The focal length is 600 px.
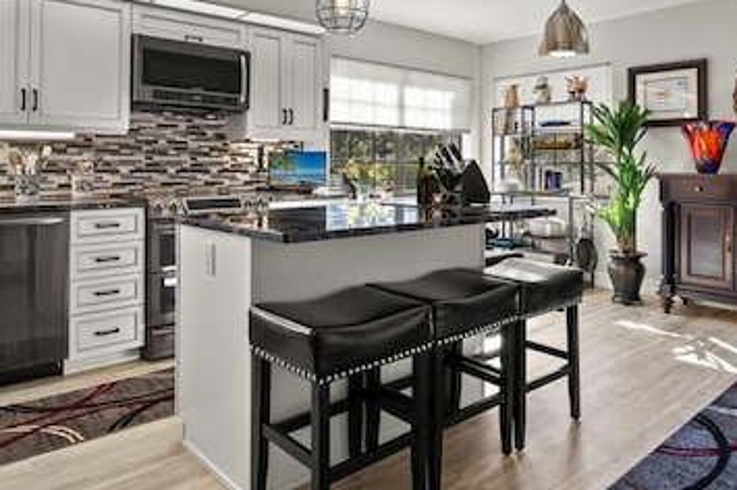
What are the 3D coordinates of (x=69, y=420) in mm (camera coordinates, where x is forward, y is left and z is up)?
(2892, 1330, -764)

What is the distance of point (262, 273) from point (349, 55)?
3.68 m

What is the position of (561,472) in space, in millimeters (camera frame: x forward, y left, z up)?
(2343, -731, -837)

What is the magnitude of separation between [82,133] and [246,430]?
2.43 m

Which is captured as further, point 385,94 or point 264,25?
point 385,94

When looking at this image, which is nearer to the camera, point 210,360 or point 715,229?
point 210,360

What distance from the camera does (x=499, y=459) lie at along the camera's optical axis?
245 cm

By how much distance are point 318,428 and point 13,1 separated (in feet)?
9.72

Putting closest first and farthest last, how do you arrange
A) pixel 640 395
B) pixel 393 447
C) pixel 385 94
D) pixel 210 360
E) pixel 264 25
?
pixel 393 447, pixel 210 360, pixel 640 395, pixel 264 25, pixel 385 94

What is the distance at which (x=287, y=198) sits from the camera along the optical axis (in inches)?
183

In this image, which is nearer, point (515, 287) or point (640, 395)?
point (515, 287)

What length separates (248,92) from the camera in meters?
4.22

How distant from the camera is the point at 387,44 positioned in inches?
219

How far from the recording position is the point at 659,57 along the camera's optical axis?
4977 millimetres

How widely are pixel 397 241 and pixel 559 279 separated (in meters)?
0.70

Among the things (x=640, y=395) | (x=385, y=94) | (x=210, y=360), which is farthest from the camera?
(x=385, y=94)

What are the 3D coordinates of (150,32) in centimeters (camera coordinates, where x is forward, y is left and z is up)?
(377, 139, 137)

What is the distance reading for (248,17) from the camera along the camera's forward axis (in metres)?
4.11

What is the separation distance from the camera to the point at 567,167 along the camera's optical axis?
5911 millimetres

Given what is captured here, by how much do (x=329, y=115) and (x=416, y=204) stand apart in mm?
2368

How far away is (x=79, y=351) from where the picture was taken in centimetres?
350

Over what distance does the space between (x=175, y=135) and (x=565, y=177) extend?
12.3 ft

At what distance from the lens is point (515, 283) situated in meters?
2.37
